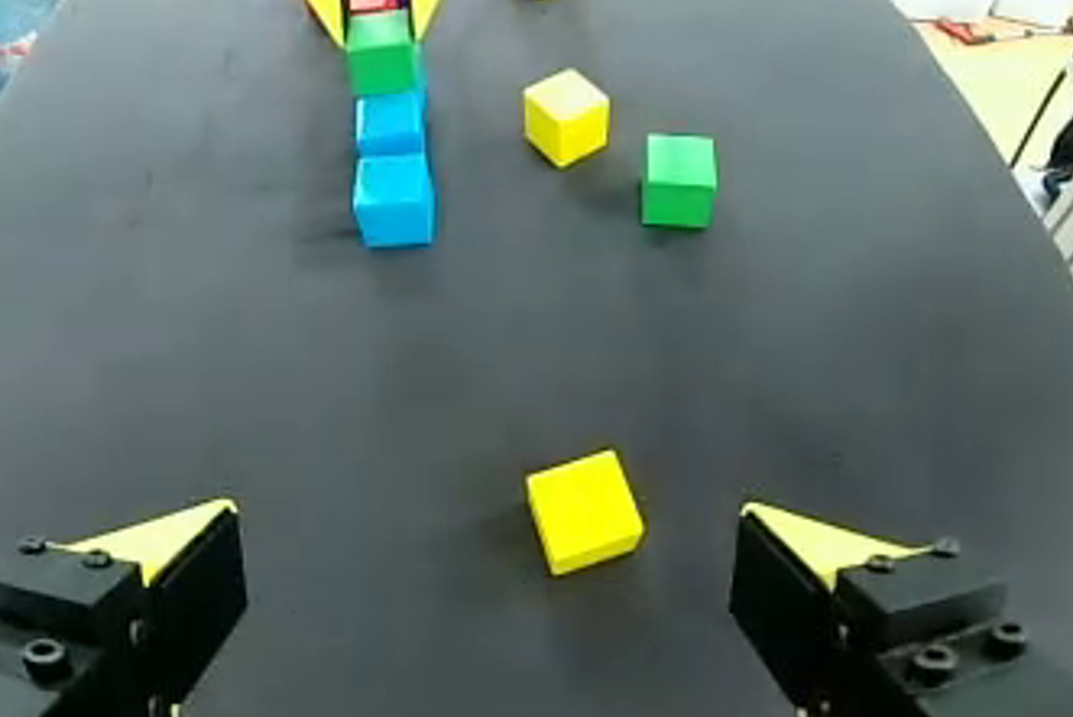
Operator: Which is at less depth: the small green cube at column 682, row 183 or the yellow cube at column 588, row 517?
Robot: the yellow cube
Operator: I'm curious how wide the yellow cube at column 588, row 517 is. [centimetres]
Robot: approx. 3.1cm
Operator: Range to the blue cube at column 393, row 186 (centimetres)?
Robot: approx. 29.1cm
